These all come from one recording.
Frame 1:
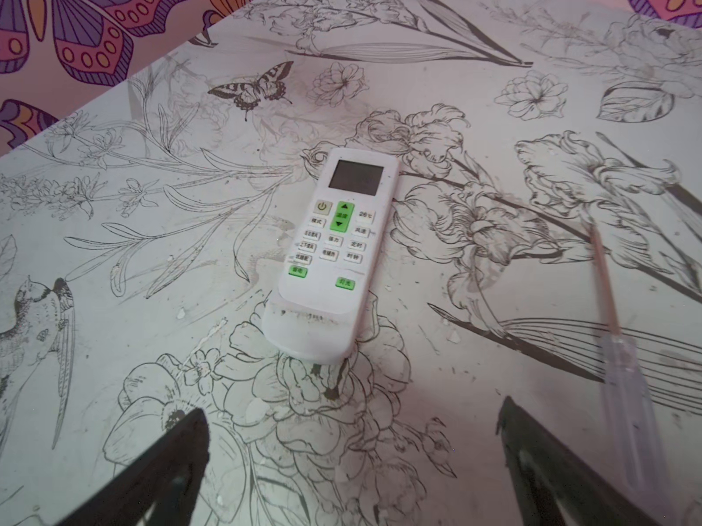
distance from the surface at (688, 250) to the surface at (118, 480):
29.5 centimetres.
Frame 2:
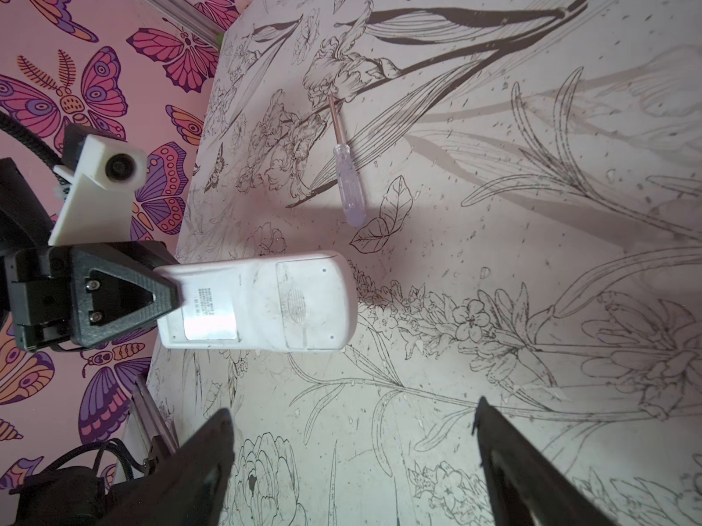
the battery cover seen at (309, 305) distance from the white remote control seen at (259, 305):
3.3 centimetres.
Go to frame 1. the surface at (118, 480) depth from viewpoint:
6.8 centimetres.
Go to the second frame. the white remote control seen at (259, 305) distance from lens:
18.1 centimetres.
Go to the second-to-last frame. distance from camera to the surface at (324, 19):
34.0 centimetres.
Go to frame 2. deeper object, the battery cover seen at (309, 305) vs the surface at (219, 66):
The surface at (219, 66).
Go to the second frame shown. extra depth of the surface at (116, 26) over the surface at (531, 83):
40.0 centimetres.
